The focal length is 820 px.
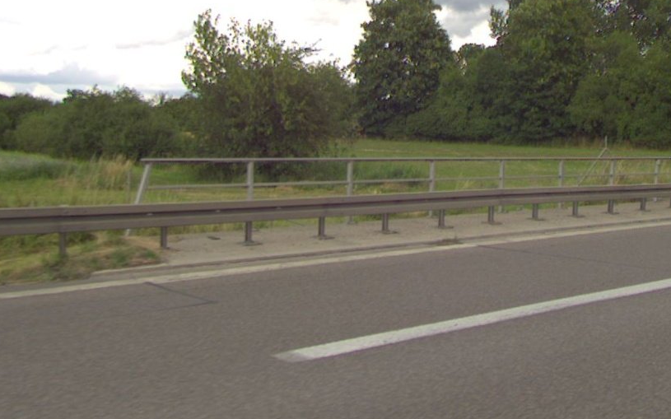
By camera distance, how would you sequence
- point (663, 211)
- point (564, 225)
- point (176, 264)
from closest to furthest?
point (176, 264)
point (564, 225)
point (663, 211)

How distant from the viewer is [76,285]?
8.81 meters

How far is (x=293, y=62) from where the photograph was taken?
38.6 m

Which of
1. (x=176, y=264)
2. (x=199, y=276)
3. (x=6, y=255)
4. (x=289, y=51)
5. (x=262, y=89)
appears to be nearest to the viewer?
(x=199, y=276)

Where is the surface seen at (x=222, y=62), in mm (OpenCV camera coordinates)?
(-5574, -6994, 40159)

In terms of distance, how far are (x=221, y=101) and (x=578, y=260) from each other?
32.0 metres

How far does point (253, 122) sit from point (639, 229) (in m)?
25.8

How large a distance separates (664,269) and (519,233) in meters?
4.02

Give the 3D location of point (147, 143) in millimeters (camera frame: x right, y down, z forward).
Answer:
(-12492, -4250, 54459)

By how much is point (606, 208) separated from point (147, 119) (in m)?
41.7

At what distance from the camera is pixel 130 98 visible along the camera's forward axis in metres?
59.2

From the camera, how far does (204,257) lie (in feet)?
34.6

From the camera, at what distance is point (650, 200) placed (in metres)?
18.6

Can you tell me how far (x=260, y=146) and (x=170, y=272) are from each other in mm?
33437

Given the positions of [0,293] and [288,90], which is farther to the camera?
[288,90]

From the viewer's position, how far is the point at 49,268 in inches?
382

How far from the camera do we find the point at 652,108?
251 ft

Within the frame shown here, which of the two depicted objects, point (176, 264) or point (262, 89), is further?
point (262, 89)

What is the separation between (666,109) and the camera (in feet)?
250

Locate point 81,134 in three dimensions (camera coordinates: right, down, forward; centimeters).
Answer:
(-1750, -499, 5669)

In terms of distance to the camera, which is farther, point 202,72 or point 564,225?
point 202,72

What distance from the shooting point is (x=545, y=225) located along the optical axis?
14757 millimetres

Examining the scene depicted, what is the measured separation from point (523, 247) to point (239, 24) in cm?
2992
